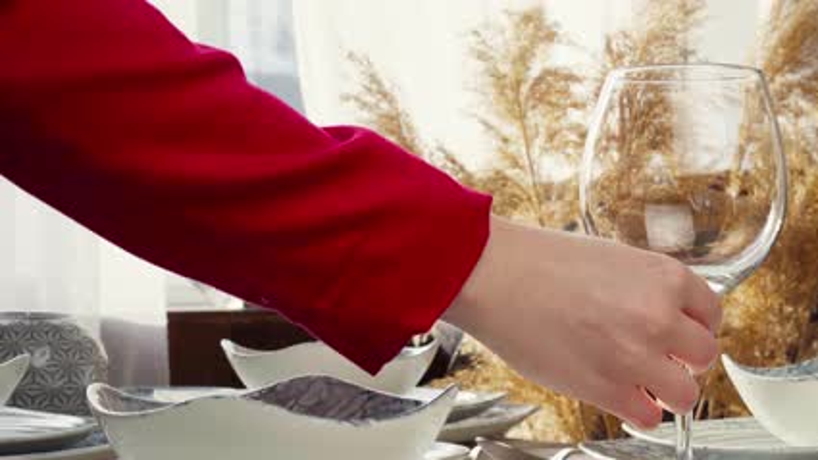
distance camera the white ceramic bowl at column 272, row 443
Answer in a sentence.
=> It's 932mm away.
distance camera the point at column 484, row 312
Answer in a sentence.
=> It's 907mm away.
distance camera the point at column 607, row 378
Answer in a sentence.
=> It's 919mm away.
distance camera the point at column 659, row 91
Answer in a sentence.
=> It's 1069mm away.
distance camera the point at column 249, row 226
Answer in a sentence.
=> It's 891mm away.
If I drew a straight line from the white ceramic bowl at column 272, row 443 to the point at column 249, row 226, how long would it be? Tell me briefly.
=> About 98mm.
